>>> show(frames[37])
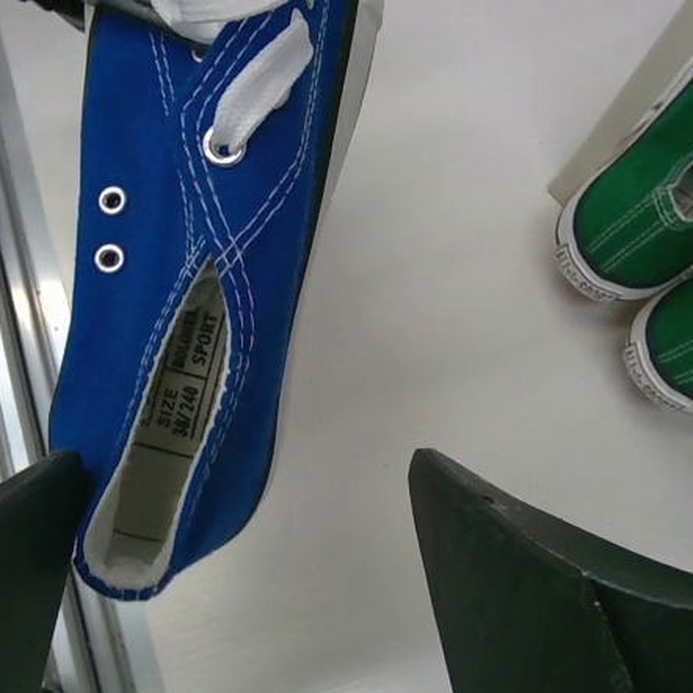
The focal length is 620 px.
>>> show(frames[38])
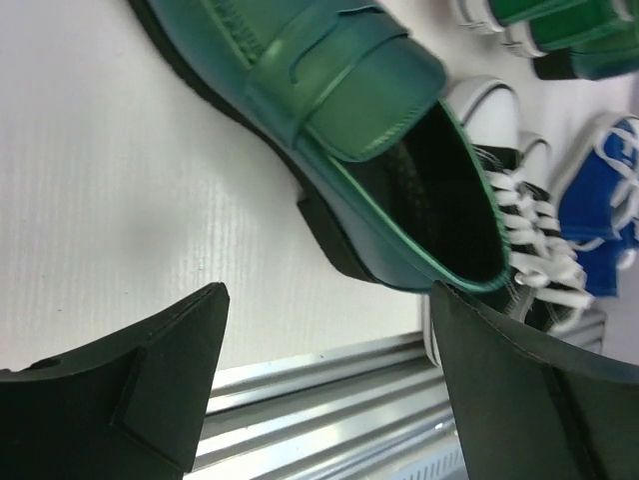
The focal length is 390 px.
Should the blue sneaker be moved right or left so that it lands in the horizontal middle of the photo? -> left
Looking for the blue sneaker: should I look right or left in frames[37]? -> left
